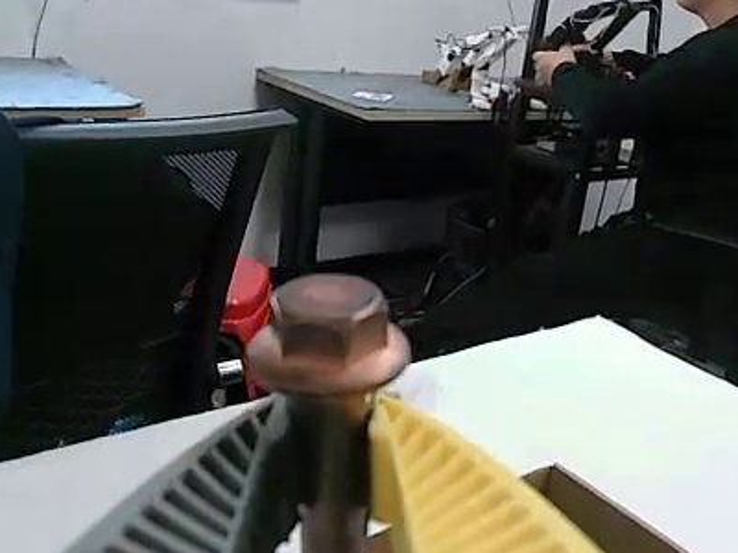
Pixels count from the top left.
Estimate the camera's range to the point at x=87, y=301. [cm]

~83 cm.

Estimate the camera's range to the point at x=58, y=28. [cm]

~223 cm.

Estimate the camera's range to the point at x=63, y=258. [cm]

~78 cm.

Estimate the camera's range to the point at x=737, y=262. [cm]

~157 cm.

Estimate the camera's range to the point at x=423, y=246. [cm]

~292 cm.

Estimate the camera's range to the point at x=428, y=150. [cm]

~277 cm.

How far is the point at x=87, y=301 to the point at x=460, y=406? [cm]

~38 cm.

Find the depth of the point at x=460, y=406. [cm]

~82 cm.

